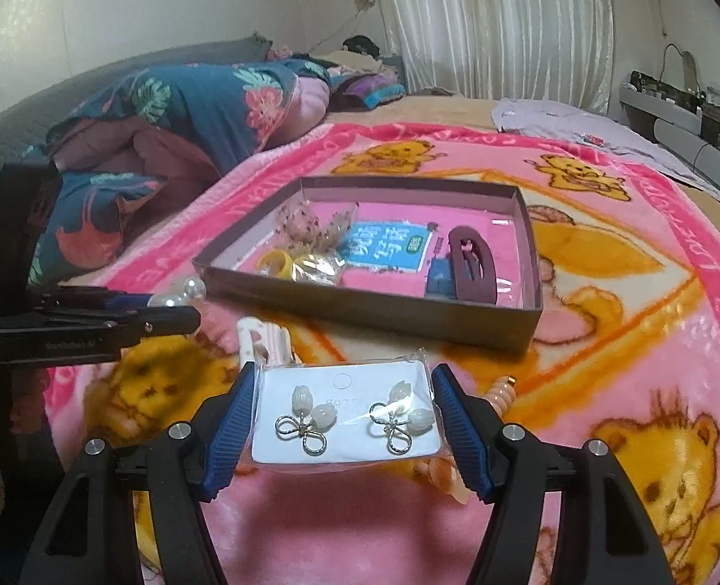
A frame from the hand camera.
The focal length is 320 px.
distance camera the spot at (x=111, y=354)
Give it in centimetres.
approximately 11.5cm
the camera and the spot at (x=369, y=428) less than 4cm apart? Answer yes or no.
no
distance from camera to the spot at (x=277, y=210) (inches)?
approximately 15.6in
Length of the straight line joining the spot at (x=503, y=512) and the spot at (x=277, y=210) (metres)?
approximately 0.405m
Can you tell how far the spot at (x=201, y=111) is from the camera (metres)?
approximately 0.473m
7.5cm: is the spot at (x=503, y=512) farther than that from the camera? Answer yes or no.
no
